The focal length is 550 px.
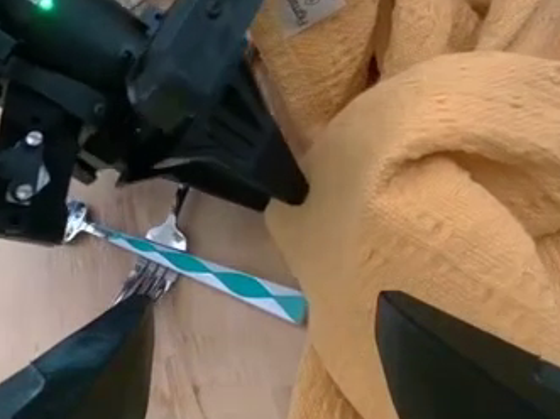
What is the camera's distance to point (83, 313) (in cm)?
30.9

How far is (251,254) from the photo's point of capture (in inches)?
11.52

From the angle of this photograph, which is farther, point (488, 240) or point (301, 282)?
point (301, 282)

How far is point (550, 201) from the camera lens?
21.6 cm

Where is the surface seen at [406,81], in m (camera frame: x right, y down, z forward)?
(0.047, -0.048, 0.217)

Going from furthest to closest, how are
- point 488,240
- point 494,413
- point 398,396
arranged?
point 488,240, point 398,396, point 494,413

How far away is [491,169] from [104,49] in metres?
0.149

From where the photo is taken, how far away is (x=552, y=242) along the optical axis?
0.238 m

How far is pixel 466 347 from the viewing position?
0.270ft

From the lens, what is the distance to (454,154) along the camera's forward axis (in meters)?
0.208

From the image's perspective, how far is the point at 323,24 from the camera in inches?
10.13

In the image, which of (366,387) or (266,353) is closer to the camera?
(366,387)

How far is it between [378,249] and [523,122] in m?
0.069

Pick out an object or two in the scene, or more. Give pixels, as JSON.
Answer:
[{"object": "fork", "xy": [141, 282]}]

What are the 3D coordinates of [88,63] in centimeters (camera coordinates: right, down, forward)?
(-7.1, -5.4, 19.9)

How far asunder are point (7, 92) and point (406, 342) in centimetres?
16.4

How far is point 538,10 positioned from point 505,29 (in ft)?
0.062

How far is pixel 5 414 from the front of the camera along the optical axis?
56 mm
